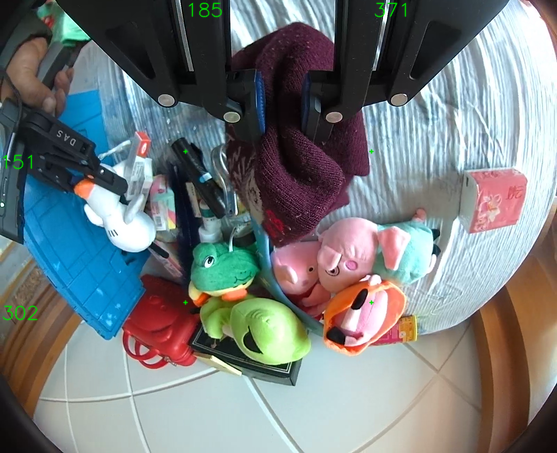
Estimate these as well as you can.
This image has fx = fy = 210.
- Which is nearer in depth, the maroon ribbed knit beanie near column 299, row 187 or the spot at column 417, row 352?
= maroon ribbed knit beanie near column 299, row 187
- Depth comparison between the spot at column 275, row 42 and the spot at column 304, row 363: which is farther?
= spot at column 304, row 363
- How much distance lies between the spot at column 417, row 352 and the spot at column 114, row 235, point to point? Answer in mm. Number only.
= 754
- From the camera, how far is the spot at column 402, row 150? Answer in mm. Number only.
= 250
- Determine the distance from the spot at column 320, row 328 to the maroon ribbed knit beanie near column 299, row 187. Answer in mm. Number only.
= 289
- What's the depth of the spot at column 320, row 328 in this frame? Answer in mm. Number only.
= 308
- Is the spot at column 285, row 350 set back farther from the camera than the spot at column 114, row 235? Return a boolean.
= true
